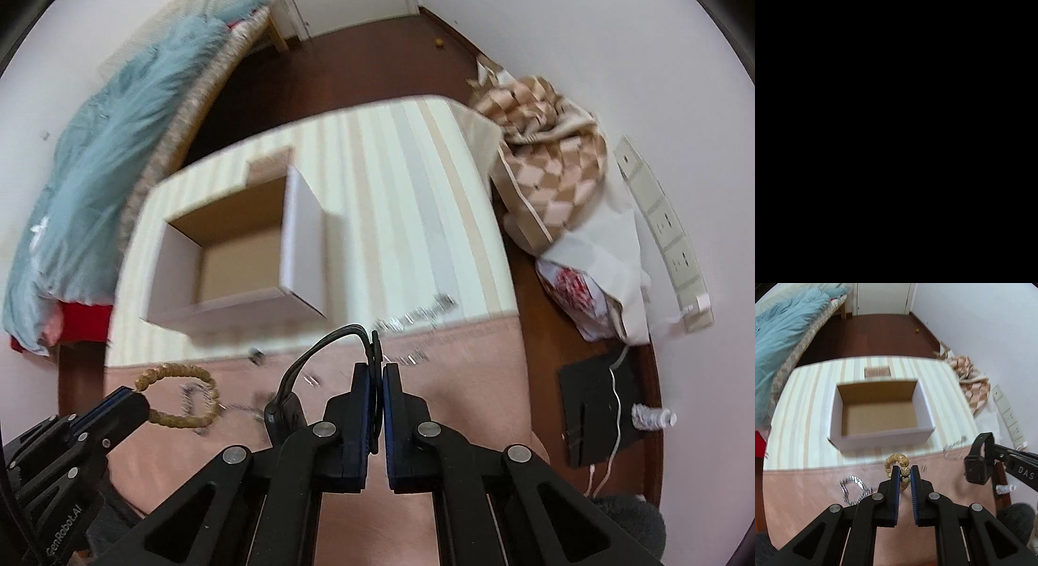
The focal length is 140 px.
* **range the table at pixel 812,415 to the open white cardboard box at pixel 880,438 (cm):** 20
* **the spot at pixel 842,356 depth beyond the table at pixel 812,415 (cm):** 79
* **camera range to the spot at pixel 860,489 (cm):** 23
